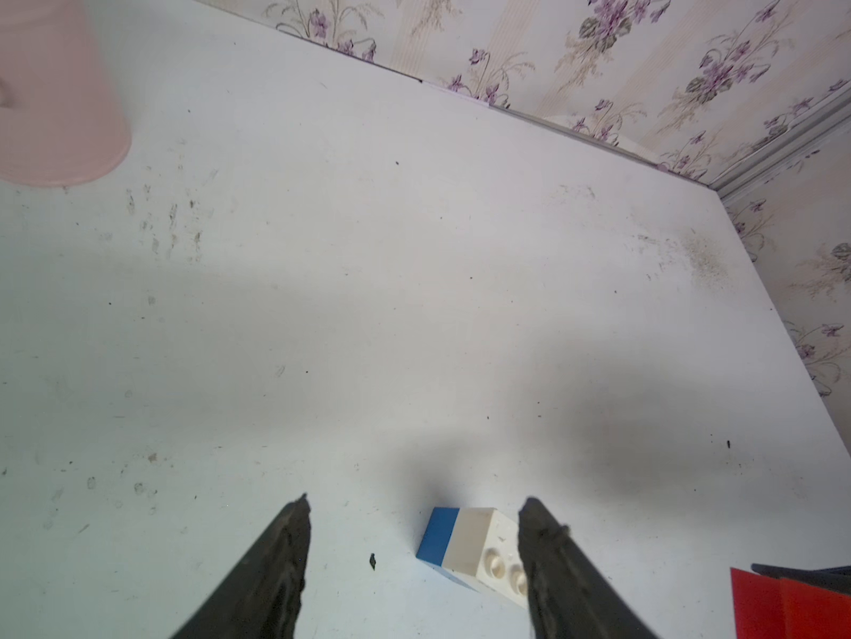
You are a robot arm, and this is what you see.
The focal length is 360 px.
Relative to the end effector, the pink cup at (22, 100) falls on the left.
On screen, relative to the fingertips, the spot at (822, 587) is lower.
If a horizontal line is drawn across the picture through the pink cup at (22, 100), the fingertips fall below it.
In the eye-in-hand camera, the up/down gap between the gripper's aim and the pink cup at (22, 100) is 0.098m up.
